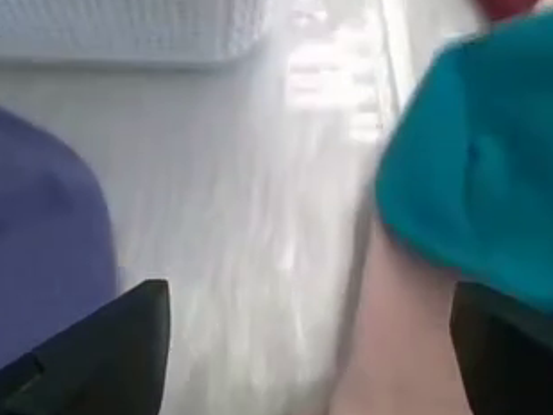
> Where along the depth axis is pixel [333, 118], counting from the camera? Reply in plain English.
In this image, the depth of pixel [333, 118] is roughly 194 millimetres.
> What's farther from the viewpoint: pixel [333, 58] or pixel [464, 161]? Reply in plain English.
Of pixel [333, 58] and pixel [464, 161], the one farther from the camera is pixel [333, 58].
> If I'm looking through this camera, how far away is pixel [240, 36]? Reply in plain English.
Measured from the camera, pixel [240, 36] is 178 millimetres away.
